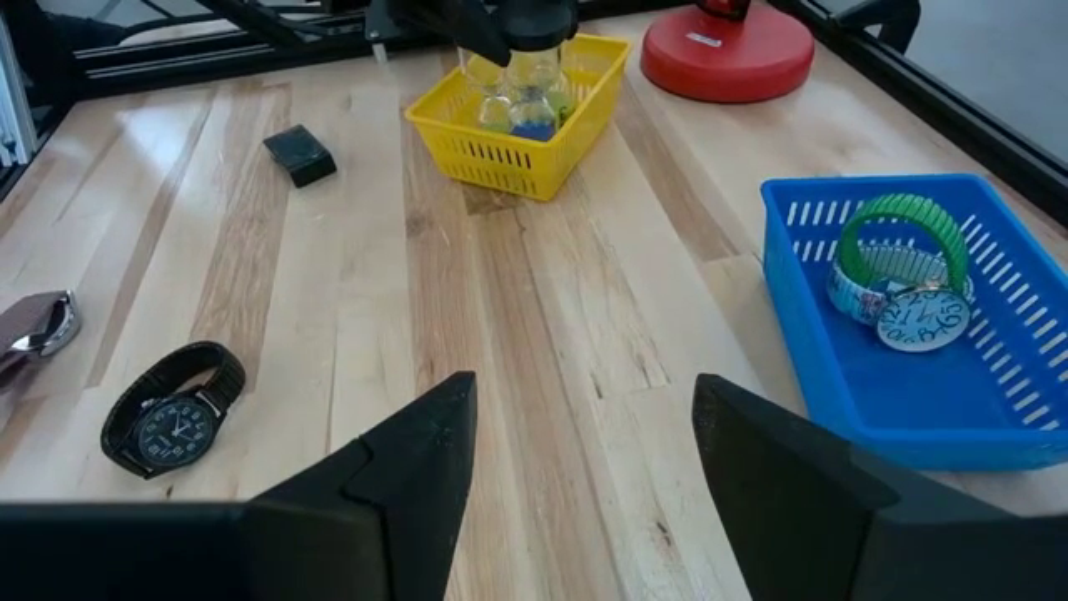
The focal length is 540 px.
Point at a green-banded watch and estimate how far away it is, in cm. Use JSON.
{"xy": [898, 286], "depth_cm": 27.6}
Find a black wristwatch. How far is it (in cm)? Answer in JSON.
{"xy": [164, 419], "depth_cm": 25.2}
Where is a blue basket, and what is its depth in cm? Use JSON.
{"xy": [958, 408], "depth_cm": 25.4}
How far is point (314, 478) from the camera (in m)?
0.064
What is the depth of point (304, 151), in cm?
41.8
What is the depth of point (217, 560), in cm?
3.6
